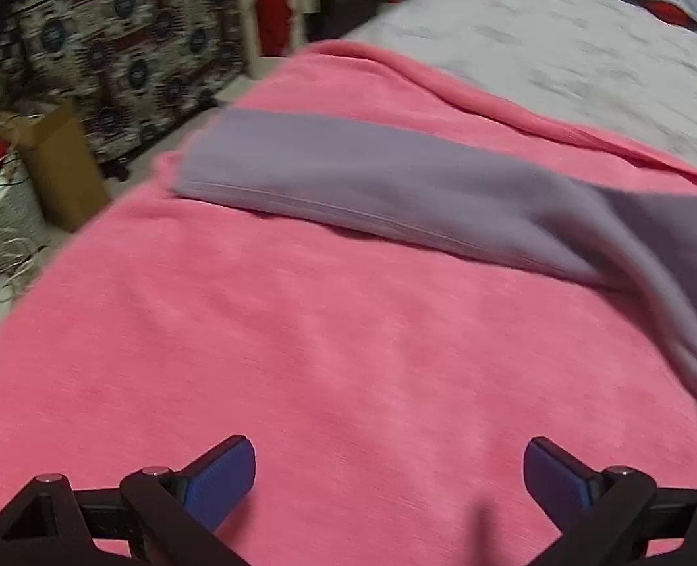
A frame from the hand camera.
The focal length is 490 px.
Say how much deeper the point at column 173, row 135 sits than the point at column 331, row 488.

~1.084 m

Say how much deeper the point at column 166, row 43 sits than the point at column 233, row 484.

~0.969 m

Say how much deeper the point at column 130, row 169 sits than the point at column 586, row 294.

~0.939 m

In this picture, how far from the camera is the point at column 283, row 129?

~0.300 m

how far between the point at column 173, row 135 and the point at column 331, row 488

~1.280 m

